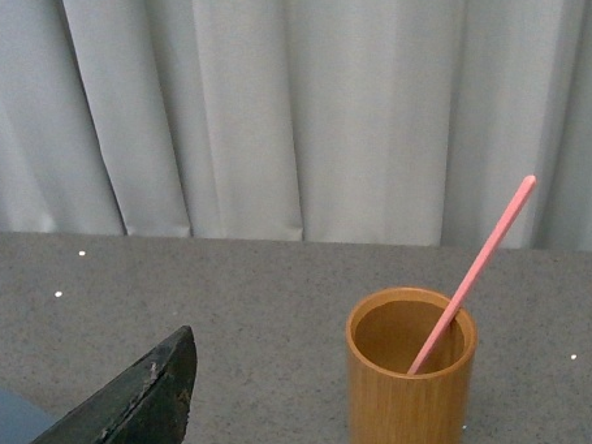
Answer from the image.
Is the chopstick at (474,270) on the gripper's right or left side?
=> It's right for the chopstick at (474,270).
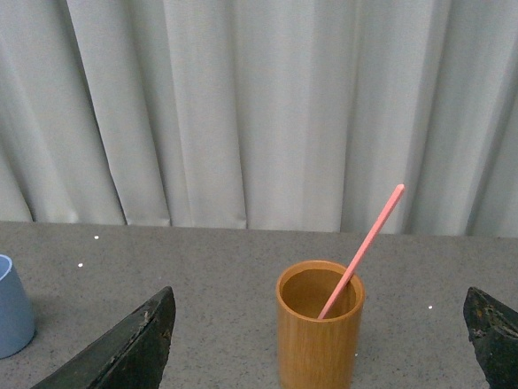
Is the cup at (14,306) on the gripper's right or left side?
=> It's left for the cup at (14,306).
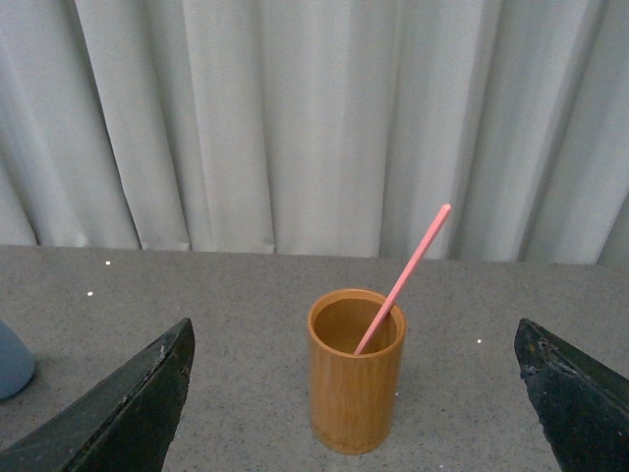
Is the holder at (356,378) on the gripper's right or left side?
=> It's right for the holder at (356,378).
